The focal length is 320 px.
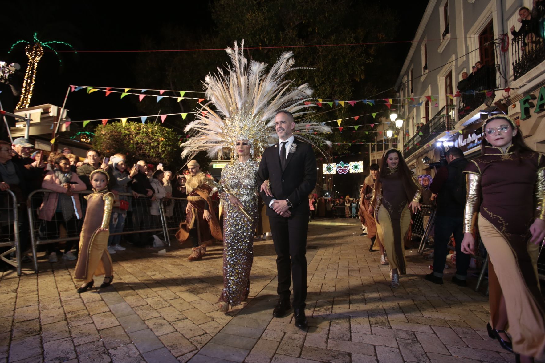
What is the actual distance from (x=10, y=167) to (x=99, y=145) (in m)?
6.20

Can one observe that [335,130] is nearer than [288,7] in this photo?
No

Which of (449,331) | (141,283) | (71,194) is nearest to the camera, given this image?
(449,331)

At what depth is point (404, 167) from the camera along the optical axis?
192 inches

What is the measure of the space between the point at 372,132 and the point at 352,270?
16740mm

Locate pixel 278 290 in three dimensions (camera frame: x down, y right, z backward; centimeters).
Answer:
(112, 6, -328)

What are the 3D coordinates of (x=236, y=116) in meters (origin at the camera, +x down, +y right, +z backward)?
(-0.80, -0.44, -3.94)

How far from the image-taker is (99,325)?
2894 millimetres

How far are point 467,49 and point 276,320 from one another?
16.4 metres

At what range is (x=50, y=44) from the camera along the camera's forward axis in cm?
1358

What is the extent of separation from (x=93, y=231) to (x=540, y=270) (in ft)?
18.5

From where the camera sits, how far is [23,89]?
1345 centimetres

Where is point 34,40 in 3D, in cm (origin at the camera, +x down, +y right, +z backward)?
(-597, -1009, -1324)

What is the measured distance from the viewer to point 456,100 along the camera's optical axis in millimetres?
16120

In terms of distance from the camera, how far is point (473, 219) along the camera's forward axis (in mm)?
2776

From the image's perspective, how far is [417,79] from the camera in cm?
2318

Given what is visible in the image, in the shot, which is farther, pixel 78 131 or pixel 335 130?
pixel 335 130

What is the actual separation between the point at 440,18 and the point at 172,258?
19580 millimetres

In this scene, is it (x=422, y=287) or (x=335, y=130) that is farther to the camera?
(x=335, y=130)

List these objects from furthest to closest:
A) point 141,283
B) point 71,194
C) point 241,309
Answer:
1. point 71,194
2. point 141,283
3. point 241,309

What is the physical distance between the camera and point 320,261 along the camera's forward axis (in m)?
6.29

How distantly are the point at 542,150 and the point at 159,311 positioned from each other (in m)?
11.8

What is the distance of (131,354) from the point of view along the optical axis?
2.34 metres
